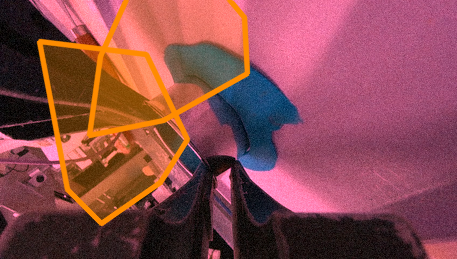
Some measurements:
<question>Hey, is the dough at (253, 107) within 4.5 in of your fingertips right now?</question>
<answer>Yes.</answer>
